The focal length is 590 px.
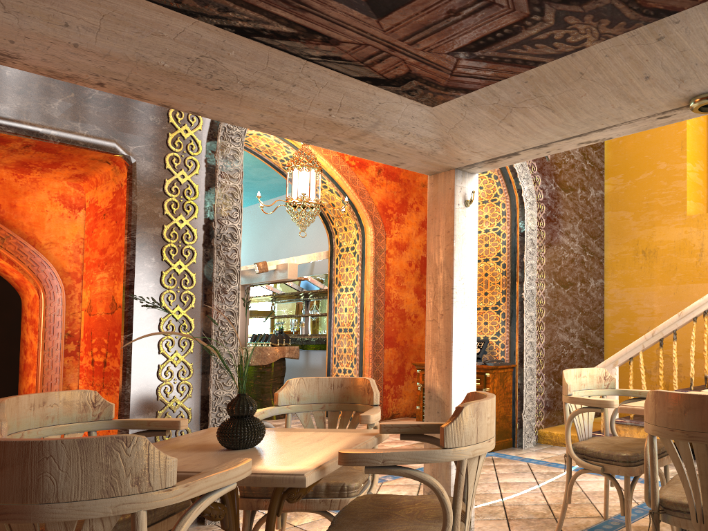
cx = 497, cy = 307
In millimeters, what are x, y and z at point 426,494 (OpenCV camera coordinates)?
(-420, 1177, 3722)

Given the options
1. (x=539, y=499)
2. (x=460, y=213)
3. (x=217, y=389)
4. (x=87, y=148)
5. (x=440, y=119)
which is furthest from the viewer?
(x=539, y=499)

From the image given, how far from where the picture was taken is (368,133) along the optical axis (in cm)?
301

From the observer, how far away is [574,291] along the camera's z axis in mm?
8375

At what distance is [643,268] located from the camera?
8548mm

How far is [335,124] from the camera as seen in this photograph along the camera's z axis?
9.43ft

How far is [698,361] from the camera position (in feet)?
26.1

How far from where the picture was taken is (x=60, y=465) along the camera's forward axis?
155 cm

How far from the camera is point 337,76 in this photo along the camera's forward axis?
2.55 metres

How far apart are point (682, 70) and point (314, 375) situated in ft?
34.3

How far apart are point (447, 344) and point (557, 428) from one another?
451 cm

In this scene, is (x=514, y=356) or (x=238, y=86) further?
(x=514, y=356)

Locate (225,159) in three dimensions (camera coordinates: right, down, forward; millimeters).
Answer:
(-2149, -1166, 4628)

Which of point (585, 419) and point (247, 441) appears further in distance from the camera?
point (585, 419)

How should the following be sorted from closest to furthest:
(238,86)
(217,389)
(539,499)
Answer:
(238,86)
(217,389)
(539,499)

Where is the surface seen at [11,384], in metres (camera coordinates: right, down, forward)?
(-5.60, 0.88, 6.82)

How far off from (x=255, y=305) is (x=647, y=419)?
39.7 feet

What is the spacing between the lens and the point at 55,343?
6.45m

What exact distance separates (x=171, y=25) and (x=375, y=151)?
1.30 metres

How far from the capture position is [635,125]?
115 inches

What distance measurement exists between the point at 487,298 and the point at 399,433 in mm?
4991

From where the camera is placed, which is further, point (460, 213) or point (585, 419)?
point (585, 419)

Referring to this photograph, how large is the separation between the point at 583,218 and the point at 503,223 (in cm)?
151
